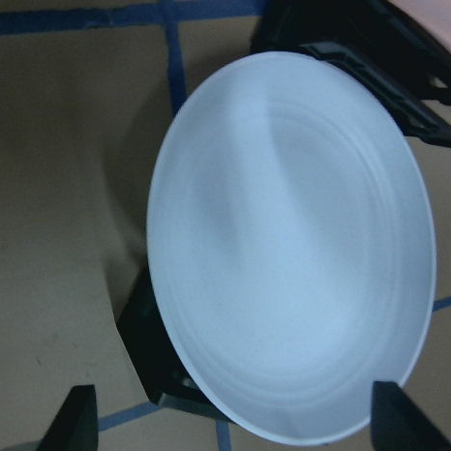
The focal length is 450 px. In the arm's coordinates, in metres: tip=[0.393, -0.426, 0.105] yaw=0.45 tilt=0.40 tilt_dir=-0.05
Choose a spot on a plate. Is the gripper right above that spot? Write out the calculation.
Plate: at (292, 242)
Spot straight below the gripper: (145, 276)
Offset right in the image ≈ 0.088 m
Offset up in the image ≈ 0.016 m
Image right, in the arm's axes = (cos(yaw), sin(yaw)) = (cos(0.45), sin(0.45)) = (0.900, 0.435)
Image up, in the arm's axes = (-sin(yaw), cos(yaw)) = (-0.435, 0.900)
Move = offset right · image right + offset up · image up = 0.088 · (0.900, 0.435) + 0.016 · (-0.435, 0.900) = (0.072, 0.053) m
Target = tip + move = (0.393, -0.426) + (0.072, 0.053) = (0.465, -0.373) m
Length of the move = √(0.072² + 0.053²) = 0.089 m
Lined up (within 0.02 m)? 0.089 ≥ 0.02, so no
